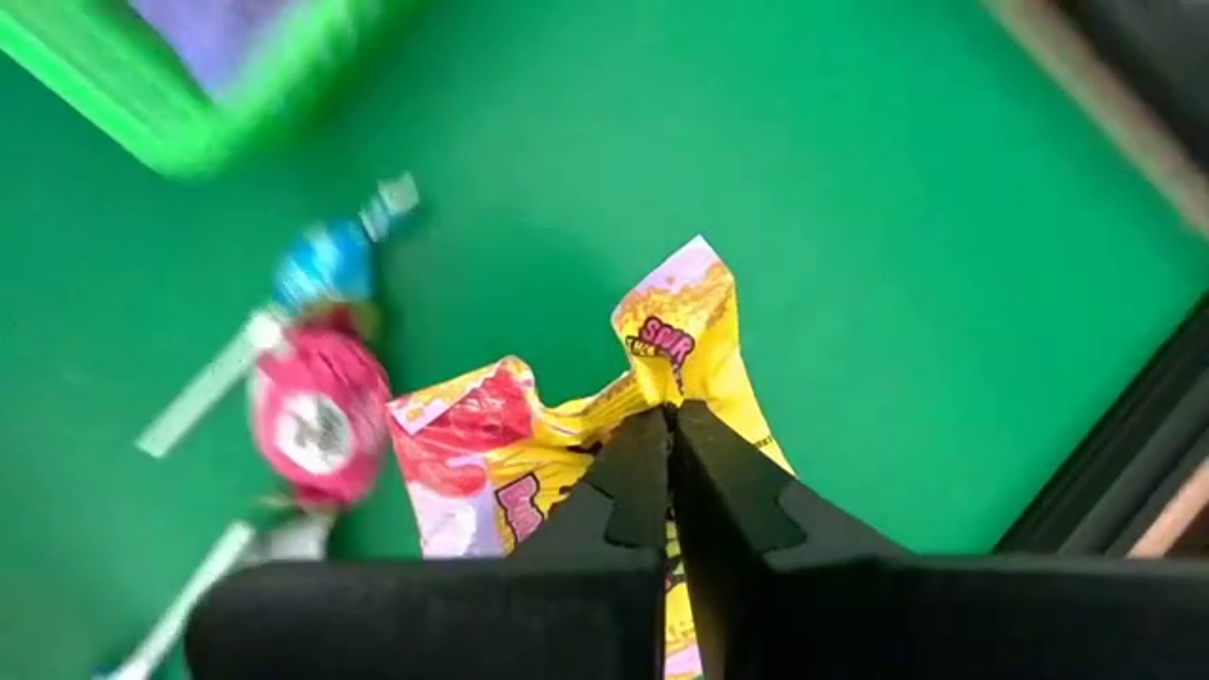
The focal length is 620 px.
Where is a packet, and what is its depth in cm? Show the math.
Position in the image: (493, 450)
Edges: (396, 455), (739, 355)
Size in the image = √((739 - 396)² + (455 - 355)²) = 357 px
Real size ≈ 6.0 cm
Distance from the camera = focal length × real size / size in the image = 620 × 6.0 / 357 = 10.4 cm
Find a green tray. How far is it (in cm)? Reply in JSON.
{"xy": [82, 44], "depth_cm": 10.8}
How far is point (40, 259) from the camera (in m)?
0.153
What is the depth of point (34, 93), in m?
0.149
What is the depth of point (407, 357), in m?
0.167
